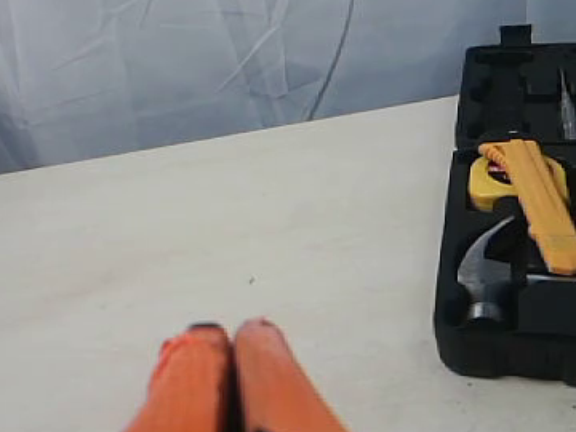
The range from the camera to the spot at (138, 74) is 72.5 cm.
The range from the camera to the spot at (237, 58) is 73.0 cm.
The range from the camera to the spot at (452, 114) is 68.0 cm.
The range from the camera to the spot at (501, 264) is 43.4 cm.
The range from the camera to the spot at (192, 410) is 9.2 cm.
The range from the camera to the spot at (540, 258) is 44.2 cm.
